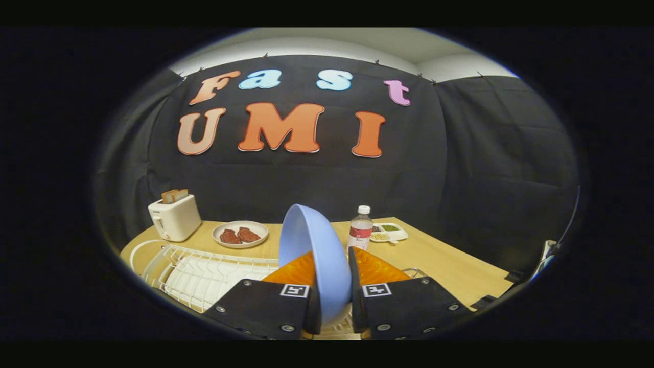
direct distance the worktop at (439, 255)–the dish rack at (204, 273) - 61.5 centimeters
the worktop at (439, 255) behind the dish rack at (204, 273) (depth) - 13.5 centimeters
farther of the spot at pixel (440, 307) and the spot at pixel (230, 209) - The spot at pixel (230, 209)
